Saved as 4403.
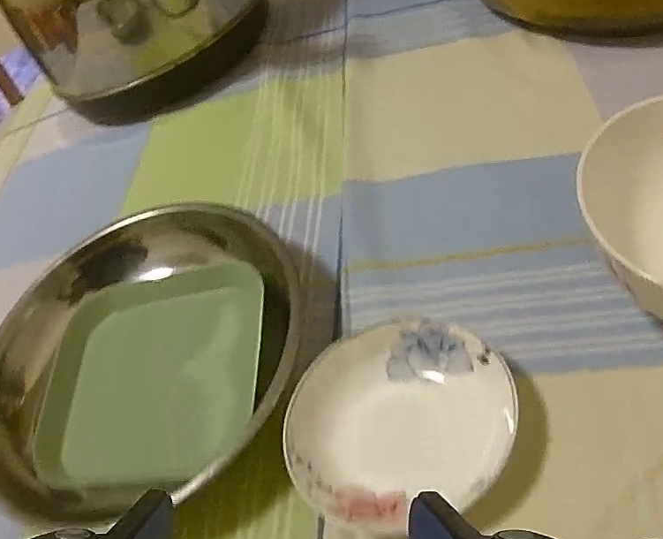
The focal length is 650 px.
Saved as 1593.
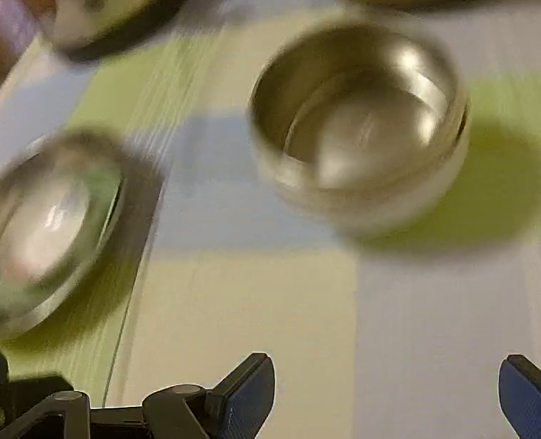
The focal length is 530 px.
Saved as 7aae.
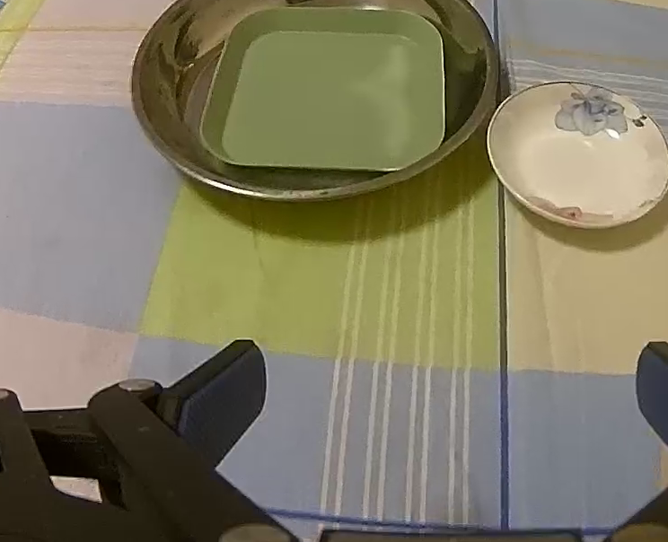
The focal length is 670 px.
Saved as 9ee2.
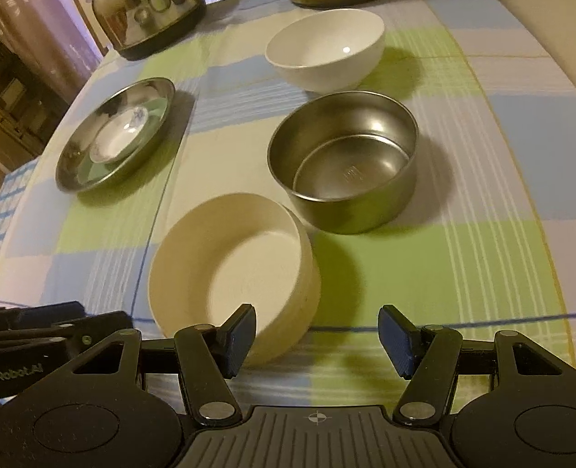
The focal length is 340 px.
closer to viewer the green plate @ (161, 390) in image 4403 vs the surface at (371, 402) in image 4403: the surface at (371, 402) in image 4403
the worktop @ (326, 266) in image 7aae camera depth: 339 millimetres
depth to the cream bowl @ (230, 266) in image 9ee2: 268 millimetres
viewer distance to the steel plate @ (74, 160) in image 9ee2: 436 millimetres
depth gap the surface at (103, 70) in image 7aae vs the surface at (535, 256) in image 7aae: 96 millimetres
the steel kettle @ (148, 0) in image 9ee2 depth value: 491 millimetres
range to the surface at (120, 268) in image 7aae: 345 millimetres
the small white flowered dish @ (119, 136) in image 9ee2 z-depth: 443 millimetres
